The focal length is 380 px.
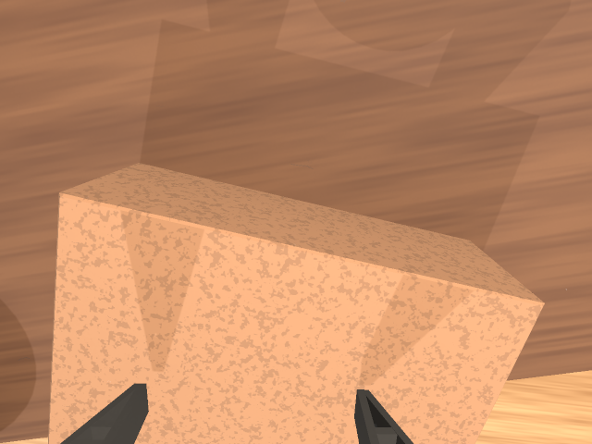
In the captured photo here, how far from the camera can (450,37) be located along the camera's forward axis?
147 millimetres

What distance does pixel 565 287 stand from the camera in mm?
178

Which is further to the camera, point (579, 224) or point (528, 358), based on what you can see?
point (528, 358)

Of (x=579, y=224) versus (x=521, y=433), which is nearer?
(x=579, y=224)

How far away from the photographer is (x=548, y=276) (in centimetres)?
17.7

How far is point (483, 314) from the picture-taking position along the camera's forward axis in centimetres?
11.9

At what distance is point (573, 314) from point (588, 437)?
0.263 ft

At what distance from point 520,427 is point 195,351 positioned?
0.19 m

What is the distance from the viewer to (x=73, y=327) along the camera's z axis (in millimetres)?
123

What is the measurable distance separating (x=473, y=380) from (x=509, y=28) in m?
0.13

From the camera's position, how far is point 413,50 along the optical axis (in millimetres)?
149

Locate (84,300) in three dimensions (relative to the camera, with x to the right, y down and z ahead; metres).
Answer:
(-0.067, 0.025, 0.120)

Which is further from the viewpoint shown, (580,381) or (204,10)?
(580,381)

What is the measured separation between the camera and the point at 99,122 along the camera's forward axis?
0.523 feet

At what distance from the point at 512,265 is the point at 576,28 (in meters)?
0.10

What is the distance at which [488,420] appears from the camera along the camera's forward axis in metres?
0.20

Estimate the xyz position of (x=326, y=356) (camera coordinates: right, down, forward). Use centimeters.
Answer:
(1.0, 4.4, 12.4)

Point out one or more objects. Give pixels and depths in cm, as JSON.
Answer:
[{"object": "box", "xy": [271, 316], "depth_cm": 12.0}]
